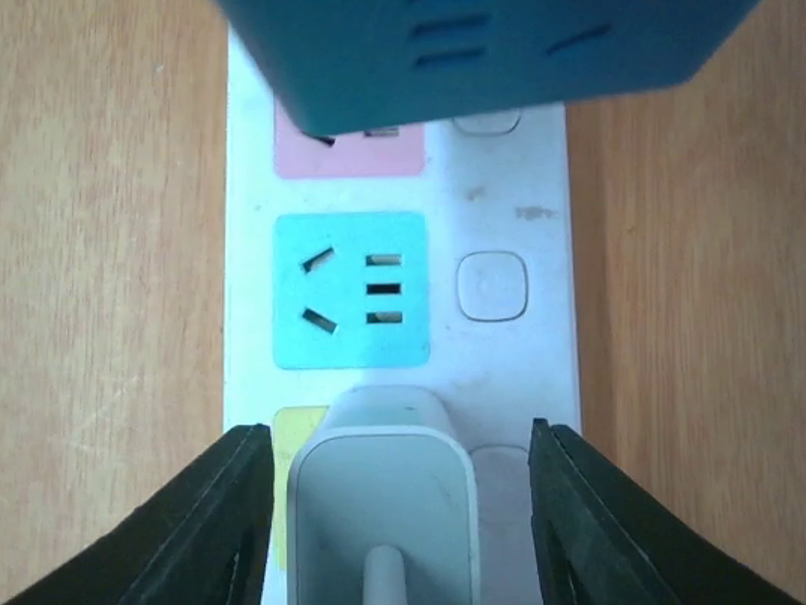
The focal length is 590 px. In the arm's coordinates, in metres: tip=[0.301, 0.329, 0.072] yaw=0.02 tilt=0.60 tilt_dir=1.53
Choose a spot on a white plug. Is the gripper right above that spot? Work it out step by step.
White plug: pixel (378, 506)
Going straight down, the gripper lands at: (400, 455)
Offset right in the picture ≈ -0.003 m
Offset up in the picture ≈ -0.005 m
Picture right, in the arm's axes = (cos(yaw), sin(yaw)) = (cos(0.02), sin(0.02)) = (1.000, 0.020)
Picture up, in the arm's axes = (-sin(yaw), cos(yaw)) = (-0.020, 1.000)
Move = offset right × picture right + offset up × picture up = -0.003 × (1.000, 0.020) + (-0.005) × (-0.020, 1.000) = (-0.003, -0.005) m
Target = tip + move = (0.301, 0.329) + (-0.003, -0.005) = (0.298, 0.324) m
Length of the move = √((-0.003)² + (-0.005)²) = 0.006 m
Lined up (within 0.02 m)? 0.006 < 0.02, so yes
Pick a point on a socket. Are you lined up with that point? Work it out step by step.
Socket: pixel (512, 341)
Going straight down, the gripper lands at: (400, 455)
Offset right in the picture ≈ 0.025 m
Offset up in the picture ≈ 0.017 m
Picture right, in the arm's axes = (cos(yaw), sin(yaw)) = (cos(0.02), sin(0.02)) = (1.000, 0.020)
Picture up, in the arm's axes = (-sin(yaw), cos(yaw)) = (-0.020, 1.000)
Move = offset right × picture right + offset up × picture up = 0.025 × (1.000, 0.020) + 0.017 × (-0.020, 1.000) = (0.025, 0.018) m
Target = tip + move = (0.301, 0.329) + (0.025, 0.018) = (0.326, 0.347) m
Length of the move = √(0.025² + 0.018²) = 0.031 m
Lined up (within 0.02 m)? 0.031 ≥ 0.02, so no
